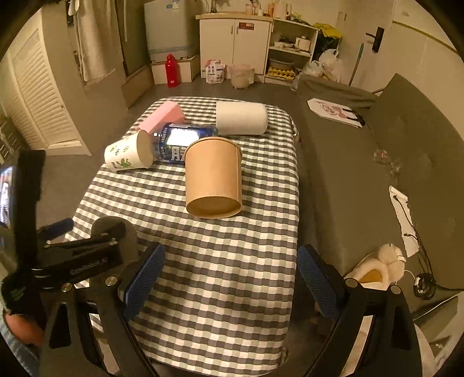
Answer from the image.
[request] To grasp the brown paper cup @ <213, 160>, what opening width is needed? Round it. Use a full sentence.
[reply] The real-world width of the brown paper cup @ <213, 160> is close to 0.07 m.
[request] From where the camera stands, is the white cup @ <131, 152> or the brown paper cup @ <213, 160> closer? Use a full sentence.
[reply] Out of the white cup @ <131, 152> and the brown paper cup @ <213, 160>, closest to the camera is the brown paper cup.
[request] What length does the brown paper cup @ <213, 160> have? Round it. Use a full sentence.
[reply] Measured along its longest side, the brown paper cup @ <213, 160> is about 0.12 m.
